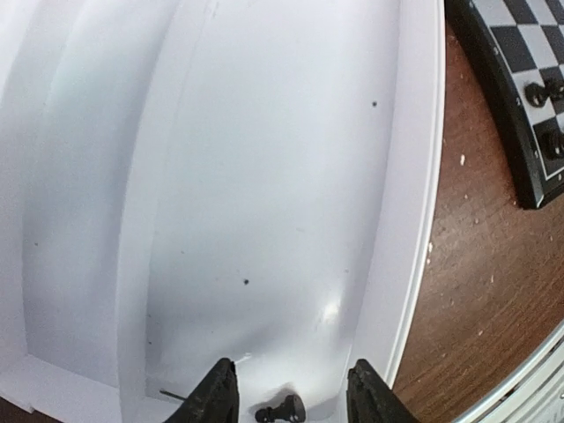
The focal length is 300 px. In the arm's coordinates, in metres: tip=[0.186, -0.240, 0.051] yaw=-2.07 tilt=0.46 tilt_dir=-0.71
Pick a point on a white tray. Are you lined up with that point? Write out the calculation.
White tray: at (220, 165)
Going straight down, the gripper lands at: (285, 337)
Error right in the image ≈ -0.028 m
Error up in the image ≈ 0.076 m
Image right, in the arm's axes = (cos(yaw), sin(yaw)) = (cos(-2.07), sin(-2.07)) = (-0.479, -0.878)
Image up, in the arm's axes = (-sin(yaw), cos(yaw)) = (0.878, -0.479)
Move = error right × image right + error up × image up = -0.028 × (-0.479, -0.878) + 0.076 × (0.878, -0.479) = (0.080, -0.012) m
Target = tip + move = (0.186, -0.240) + (0.080, -0.012) = (0.266, -0.252) m
Length of the move = √(0.080² + (-0.012)²) = 0.081 m
Lined up (within 0.02 m)? 0.081 ≥ 0.02, so no
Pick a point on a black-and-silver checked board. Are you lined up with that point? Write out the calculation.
Black-and-silver checked board: at (512, 39)
Going straight down, the gripper lands at: (285, 337)
Error right in the image ≈ 0.136 m
Error up in the image ≈ 0.164 m
Image right, in the arm's axes = (cos(yaw), sin(yaw)) = (cos(-2.07), sin(-2.07)) = (-0.479, -0.878)
Image up, in the arm's axes = (-sin(yaw), cos(yaw)) = (0.878, -0.479)
Move = error right × image right + error up × image up = 0.136 × (-0.479, -0.878) + 0.164 × (0.878, -0.479) = (0.079, -0.198) m
Target = tip + move = (0.186, -0.240) + (0.079, -0.198) = (0.265, -0.438) m
Length of the move = √(0.079² + (-0.198)²) = 0.213 m
Lined up (within 0.02 m)? 0.213 ≥ 0.02, so no
